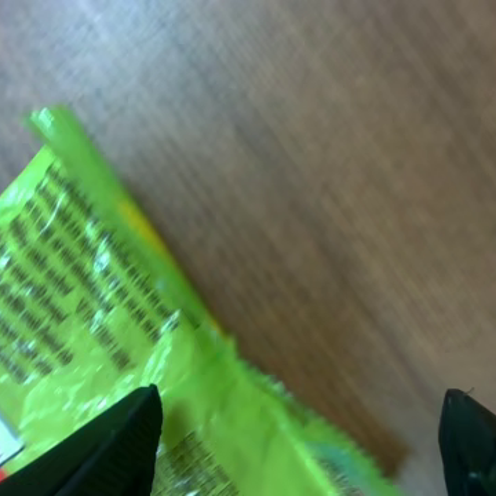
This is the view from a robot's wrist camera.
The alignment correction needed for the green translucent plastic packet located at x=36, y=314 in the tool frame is 61 mm left and 14 mm up.
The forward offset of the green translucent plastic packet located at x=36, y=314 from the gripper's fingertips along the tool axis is 15 mm.
